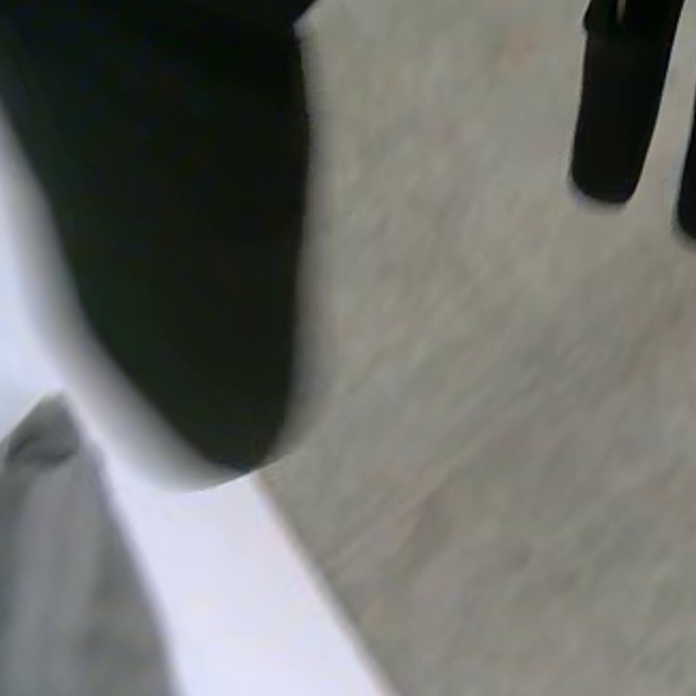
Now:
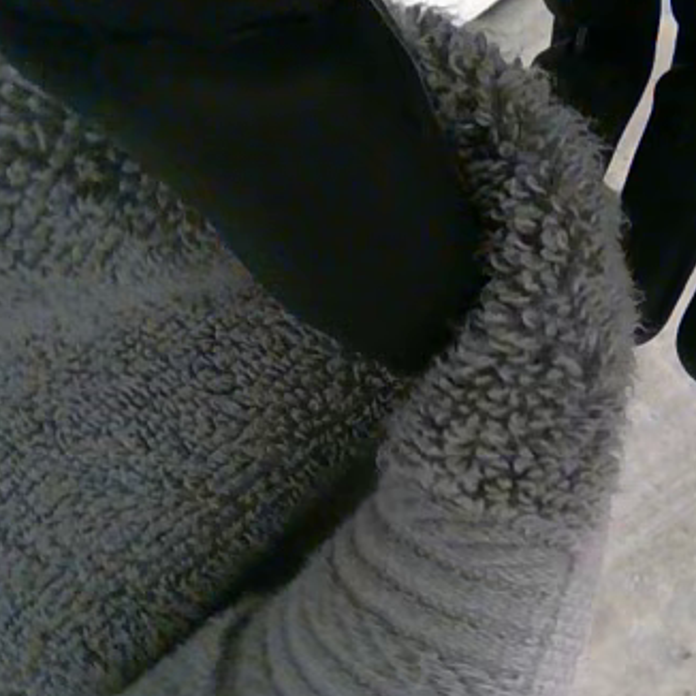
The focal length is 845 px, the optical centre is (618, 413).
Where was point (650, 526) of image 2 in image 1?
[481, 438]
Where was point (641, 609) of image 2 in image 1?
[479, 518]
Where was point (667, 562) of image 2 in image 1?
[499, 472]
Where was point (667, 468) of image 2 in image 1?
[493, 381]
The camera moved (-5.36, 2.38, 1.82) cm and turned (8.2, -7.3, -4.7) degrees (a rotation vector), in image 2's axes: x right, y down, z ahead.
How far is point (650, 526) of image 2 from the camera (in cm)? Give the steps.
Match in image 1: (481, 438)
Lens distortion: small
Corrected for the turn = (481, 438) rotated by (-8.2, 7.3, 4.7) degrees = (582, 552)
Shift in x = 582 − 650 = -68 px
Pixels from centre = 582 − 618 = -36 px
Depth = (focal length × move right − pixels from centre × move ahead) ÷ shift = (845 × (-5.36) − (-36) × 1.82) ÷ (-68) = (-4529.2 − (-65.52)) ÷ (-68) = -4463.68 ÷ (-68) = 65.6 cm
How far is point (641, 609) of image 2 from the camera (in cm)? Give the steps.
Match in image 1: (479, 518)
Lens distortion: small
Corrected for the turn = (479, 518) rotated by (-8.2, 7.3, 4.7) degrees = (572, 634)
Shift in x = 572 − 641 = -69 px
Pixels from centre = 572 − 618 = -46 px
Depth = (focal length × move right − pixels from centre × move ahead) ÷ shift = (845 × (-5.36) − (-46) × 1.82) ÷ (-69) = (-4529.2 − (-83.72)) ÷ (-69) = -4445.48 ÷ (-69) = 64.4 cm
